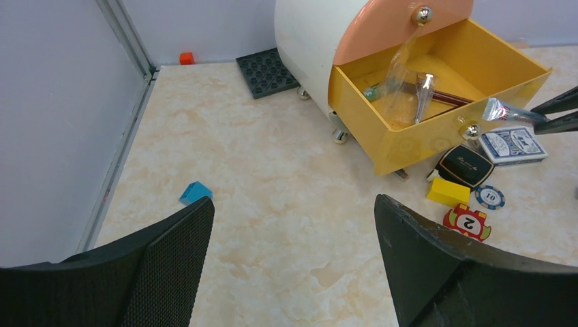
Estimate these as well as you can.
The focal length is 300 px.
Please tell me the depth of point x=264, y=92 as seen from the camera. (Unit: inches)
=> Around 22.4 in.
quick q: point x=311, y=120 farther from cam than point x=431, y=39? True or false?
=> True.
What's the length of the vector from point x=47, y=63 to point x=311, y=120? (Unit: inches)
=> Around 16.2 in.
Depth to point x=282, y=100, please. (Unit: inches)
=> Around 22.4 in.
Would point x=438, y=255 be farther from the viewpoint than point x=58, y=146? True or false?
=> False.
need distance point x=264, y=92 to point x=438, y=255
(Unit: inches)
=> Around 20.6 in.
What is the depth value of point x=47, y=63? (Unit: inches)
=> Around 16.7 in.
